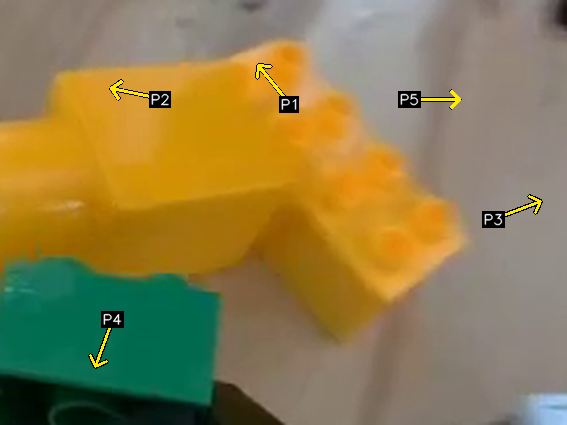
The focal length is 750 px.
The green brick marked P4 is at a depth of 9.5cm.
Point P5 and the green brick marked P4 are 16.8cm apart.
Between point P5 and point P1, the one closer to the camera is point P1.
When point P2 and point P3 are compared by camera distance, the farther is point P3.
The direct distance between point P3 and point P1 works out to 9.7cm.
